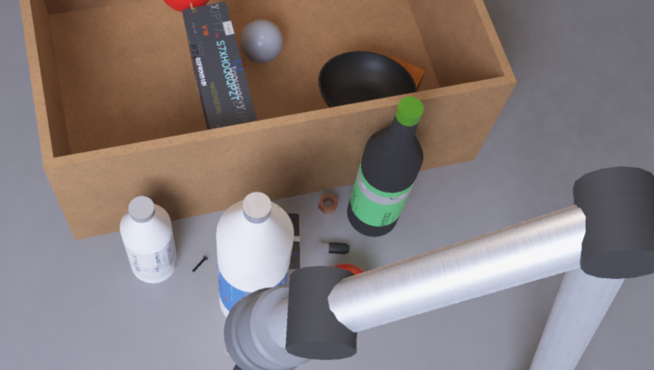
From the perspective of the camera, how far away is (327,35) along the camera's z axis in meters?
1.38

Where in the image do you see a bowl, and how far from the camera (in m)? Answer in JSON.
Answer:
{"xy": [362, 79], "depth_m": 1.286}

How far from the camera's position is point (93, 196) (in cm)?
108.7

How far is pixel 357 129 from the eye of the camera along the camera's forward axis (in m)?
1.11

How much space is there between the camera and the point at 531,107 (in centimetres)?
136.0

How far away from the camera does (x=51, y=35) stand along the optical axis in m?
1.32

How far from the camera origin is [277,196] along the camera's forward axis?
4.060ft

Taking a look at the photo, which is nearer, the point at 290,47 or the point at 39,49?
the point at 39,49

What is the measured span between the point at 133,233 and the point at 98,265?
0.16m

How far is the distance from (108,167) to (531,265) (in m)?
0.61

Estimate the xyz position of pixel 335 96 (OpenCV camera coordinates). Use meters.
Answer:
(0.012, -0.130, 1.257)

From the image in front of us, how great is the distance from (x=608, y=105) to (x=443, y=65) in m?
0.28

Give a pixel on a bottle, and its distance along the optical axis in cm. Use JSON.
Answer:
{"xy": [149, 240], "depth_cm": 105.2}

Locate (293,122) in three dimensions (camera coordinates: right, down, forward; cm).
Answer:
(-4.1, -7.7, 105.1)

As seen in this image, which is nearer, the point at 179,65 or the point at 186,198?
the point at 186,198

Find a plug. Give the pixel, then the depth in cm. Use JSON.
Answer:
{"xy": [334, 247], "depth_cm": 120.7}

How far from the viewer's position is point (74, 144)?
1249 millimetres

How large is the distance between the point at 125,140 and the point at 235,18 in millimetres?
277

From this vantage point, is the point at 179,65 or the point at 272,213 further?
the point at 179,65

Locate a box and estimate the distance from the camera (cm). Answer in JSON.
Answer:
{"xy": [217, 66], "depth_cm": 114.1}

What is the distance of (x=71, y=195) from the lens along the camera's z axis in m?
1.07
